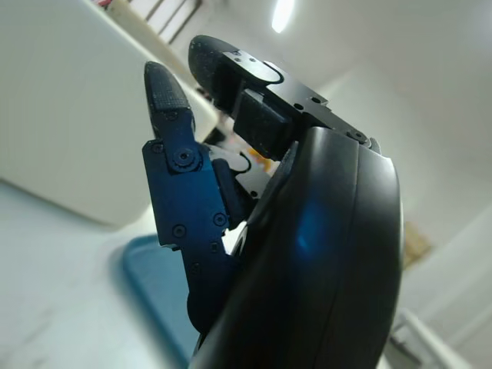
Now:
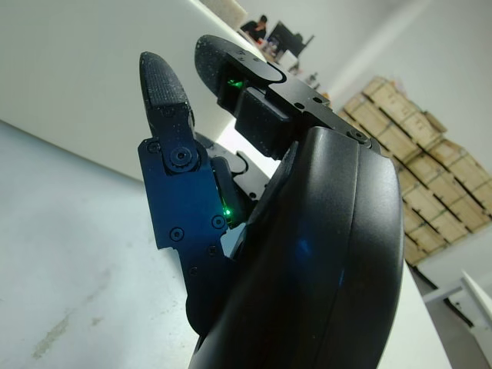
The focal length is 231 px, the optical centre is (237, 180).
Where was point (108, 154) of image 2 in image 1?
[61, 188]
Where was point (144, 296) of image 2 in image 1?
[92, 336]
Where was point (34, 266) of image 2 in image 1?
out of view
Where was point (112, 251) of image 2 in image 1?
[58, 288]
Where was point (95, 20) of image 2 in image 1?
[71, 67]
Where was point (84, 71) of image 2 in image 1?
[51, 109]
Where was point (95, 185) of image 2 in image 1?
[43, 220]
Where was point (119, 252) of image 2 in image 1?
[66, 289]
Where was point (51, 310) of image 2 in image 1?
out of view
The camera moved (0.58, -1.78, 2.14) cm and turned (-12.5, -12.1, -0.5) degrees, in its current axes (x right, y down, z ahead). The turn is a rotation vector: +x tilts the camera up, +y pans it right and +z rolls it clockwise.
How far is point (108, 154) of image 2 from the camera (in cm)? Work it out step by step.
In image 1: (61, 188)
Lens distortion: small
Corrected for the turn = (61, 188) rotated by (12.5, 12.1, 0.5) degrees = (126, 138)
Disparity in x = 126 - 108 = 18 px
Pixels from centre = 126 - 237 = -111 px
Depth = (focal length * move right - pixels from centre * move ahead) / disparity = (231 * 0.58 - (-111) * 2.14) / 18 = (133.98 - (-237.54)) / 18 = 371.52 / 18 = 20.6 cm
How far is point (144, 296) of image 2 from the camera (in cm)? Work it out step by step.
In image 1: (92, 336)
Lens distortion: small
Corrected for the turn = (92, 336) rotated by (12.5, 12.1, 0.5) degrees = (163, 260)
Disparity in y = 260 - 296 = -36 px
Pixels from centre = 260 - 180 = 80 px
Depth = (focal length * move down - pixels from centre * move ahead) / disparity = (231 * (-1.78) - 80 * 2.14) / (-36) = (-411.18 - 171.2) / (-36) = -582.38 / (-36) = 16.2 cm
